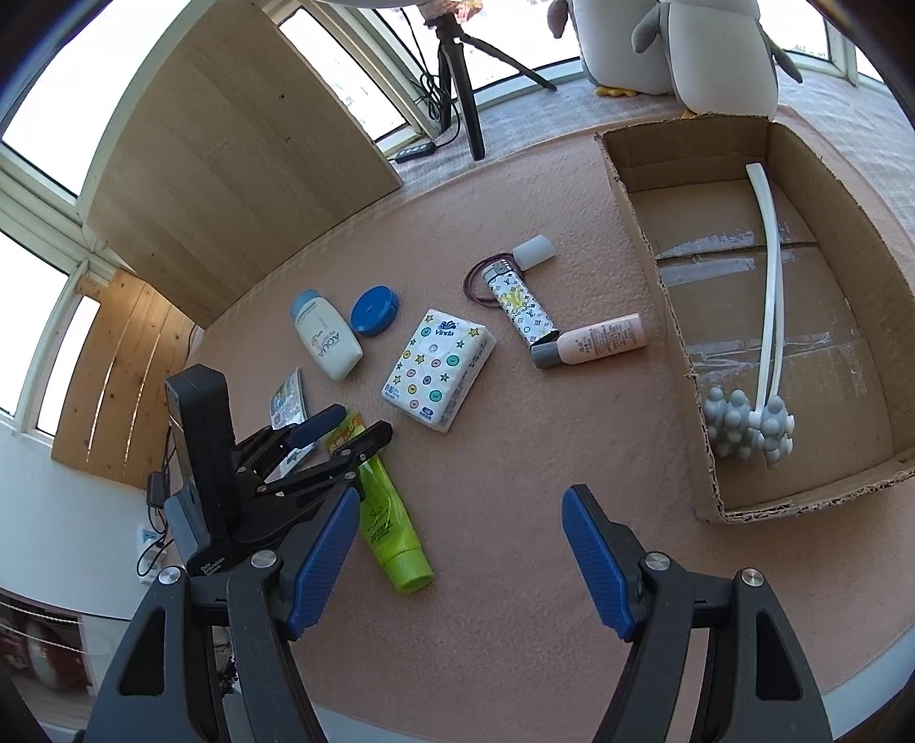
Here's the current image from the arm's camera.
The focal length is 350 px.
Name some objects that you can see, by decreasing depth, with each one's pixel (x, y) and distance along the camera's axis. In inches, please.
white bottle: [327, 338]; 12.0 in
blue round lid: [378, 308]; 12.0 in
tissue pack: [437, 367]; 9.0 in
green tube: [385, 523]; 8.7 in
white bottle: [621, 334]; 7.3 in

